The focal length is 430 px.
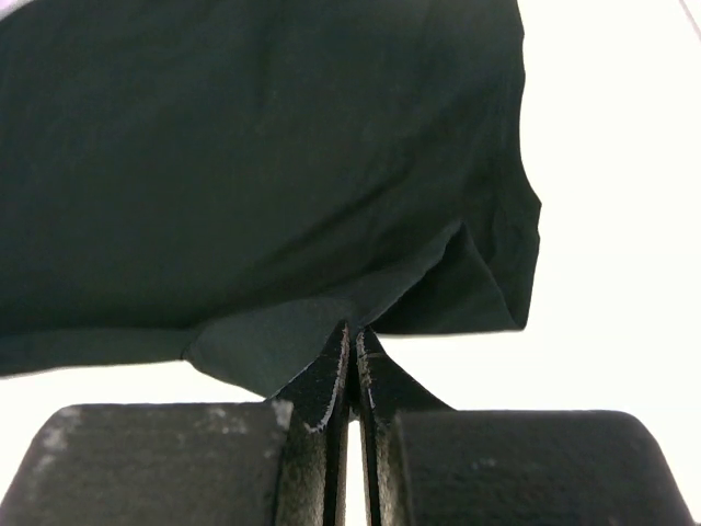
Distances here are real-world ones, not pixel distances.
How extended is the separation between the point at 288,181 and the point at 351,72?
113mm

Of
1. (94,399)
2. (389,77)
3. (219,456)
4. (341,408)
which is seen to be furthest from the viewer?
(94,399)

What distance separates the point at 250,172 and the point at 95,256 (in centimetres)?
19.8

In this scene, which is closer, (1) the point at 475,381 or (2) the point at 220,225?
(1) the point at 475,381

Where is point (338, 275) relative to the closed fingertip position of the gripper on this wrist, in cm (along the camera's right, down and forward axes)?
(-1.6, -1.3, 22.9)

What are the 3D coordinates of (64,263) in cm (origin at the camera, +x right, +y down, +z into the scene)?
(-32.2, -0.7, 46.5)

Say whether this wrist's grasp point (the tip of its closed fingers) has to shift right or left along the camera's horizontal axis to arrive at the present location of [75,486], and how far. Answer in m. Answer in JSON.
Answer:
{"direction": "left", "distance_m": 0.019}

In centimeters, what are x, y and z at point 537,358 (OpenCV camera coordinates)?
(14.0, 7.0, 33.7)

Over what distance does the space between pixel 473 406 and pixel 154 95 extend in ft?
1.421

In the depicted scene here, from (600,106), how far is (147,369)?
1.554 feet

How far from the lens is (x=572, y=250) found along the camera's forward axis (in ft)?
1.098

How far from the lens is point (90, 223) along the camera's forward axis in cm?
45.8

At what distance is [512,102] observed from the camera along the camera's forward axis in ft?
1.144

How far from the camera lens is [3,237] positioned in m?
0.490

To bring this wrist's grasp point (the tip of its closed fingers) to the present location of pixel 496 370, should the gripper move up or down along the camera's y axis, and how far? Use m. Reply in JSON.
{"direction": "down", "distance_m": 0.063}

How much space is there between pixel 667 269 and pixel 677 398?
3.72 inches

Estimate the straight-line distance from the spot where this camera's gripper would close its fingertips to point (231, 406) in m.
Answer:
0.116

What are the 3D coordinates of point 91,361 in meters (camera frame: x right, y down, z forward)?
(-0.281, 0.095, 0.447)

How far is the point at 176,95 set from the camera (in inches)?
17.20

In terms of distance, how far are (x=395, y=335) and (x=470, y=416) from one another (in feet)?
1.093

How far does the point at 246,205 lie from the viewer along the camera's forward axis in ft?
1.339

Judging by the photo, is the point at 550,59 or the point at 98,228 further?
the point at 98,228

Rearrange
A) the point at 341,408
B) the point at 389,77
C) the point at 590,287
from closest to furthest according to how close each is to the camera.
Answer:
the point at 341,408 → the point at 590,287 → the point at 389,77

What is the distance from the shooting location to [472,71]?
1.172 feet

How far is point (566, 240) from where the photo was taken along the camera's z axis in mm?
336

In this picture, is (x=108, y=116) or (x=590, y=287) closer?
(x=590, y=287)

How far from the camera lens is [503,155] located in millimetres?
349
